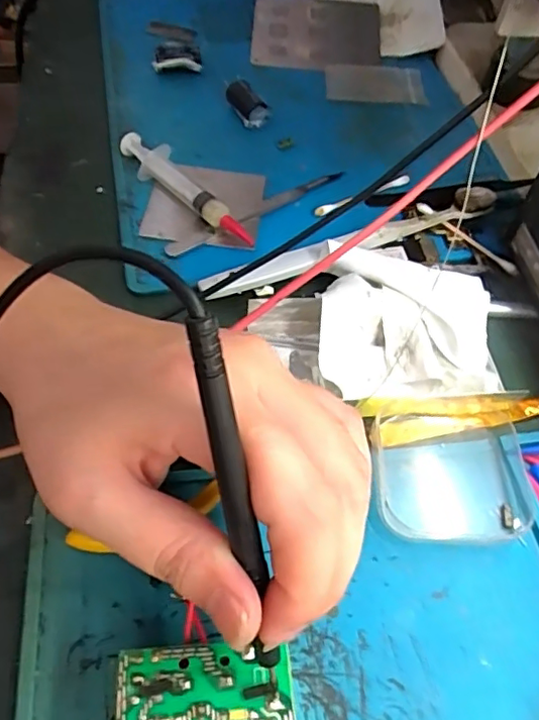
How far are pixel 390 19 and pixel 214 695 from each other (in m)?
0.48

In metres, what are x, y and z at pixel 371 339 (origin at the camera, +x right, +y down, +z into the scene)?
(0.052, -0.010, 0.299)

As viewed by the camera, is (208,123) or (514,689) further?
(208,123)

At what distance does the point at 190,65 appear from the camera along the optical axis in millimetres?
423

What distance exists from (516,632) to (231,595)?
136mm

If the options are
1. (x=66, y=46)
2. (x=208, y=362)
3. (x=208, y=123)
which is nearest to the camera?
(x=208, y=362)

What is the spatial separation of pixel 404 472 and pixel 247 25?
0.39 metres

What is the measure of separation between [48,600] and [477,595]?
16.7cm

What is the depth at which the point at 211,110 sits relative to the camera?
1.360 feet

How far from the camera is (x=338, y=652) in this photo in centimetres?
21.9

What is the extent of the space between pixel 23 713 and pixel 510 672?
175 mm

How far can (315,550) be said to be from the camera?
0.488 ft

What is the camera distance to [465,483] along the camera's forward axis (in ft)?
0.85

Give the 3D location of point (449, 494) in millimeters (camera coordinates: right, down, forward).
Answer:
(79, 59, 257)

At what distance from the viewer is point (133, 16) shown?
479mm

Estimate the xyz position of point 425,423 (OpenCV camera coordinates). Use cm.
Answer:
(7.4, 3.0, 27.9)

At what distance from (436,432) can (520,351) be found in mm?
81

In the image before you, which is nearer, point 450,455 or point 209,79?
point 450,455

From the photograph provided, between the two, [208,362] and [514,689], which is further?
[514,689]

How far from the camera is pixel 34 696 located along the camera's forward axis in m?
0.20

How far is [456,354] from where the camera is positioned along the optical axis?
29.9 cm

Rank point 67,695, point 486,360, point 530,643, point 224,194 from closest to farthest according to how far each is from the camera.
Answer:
point 67,695 < point 530,643 < point 486,360 < point 224,194

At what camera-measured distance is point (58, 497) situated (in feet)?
0.53
